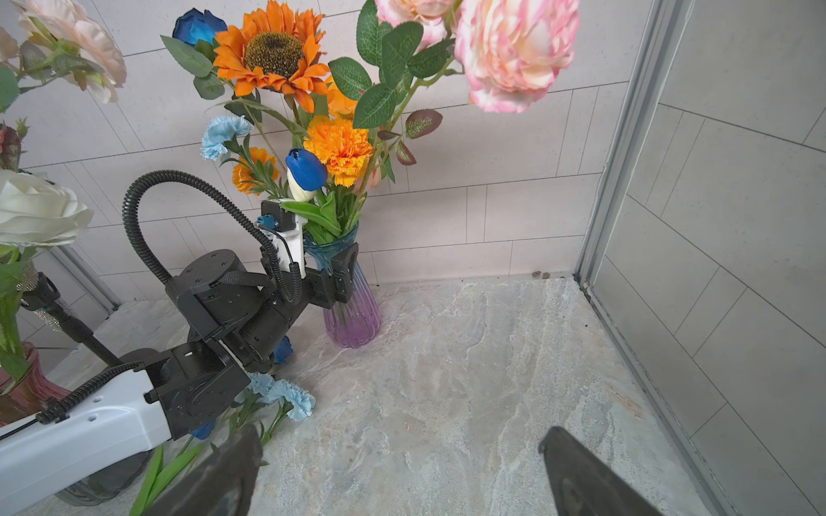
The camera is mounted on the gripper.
- Which is farther from the fingertips of the gripper in this image, the orange bloom at x=268, y=52 or the light blue carnation at x=225, y=127?
- The light blue carnation
- To get to the vase at x=351, y=319 in this view, which way must the light blue carnation at x=225, y=127 slide, left or right?
- Right
- To reach the orange bloom at x=268, y=52, which vertical direction in the picture must the vase at x=351, y=319 travel?
- Up
- Camera-relative depth: does the vase at x=351, y=319 move closer or farther to get to the light blue carnation at x=225, y=127?
- Closer
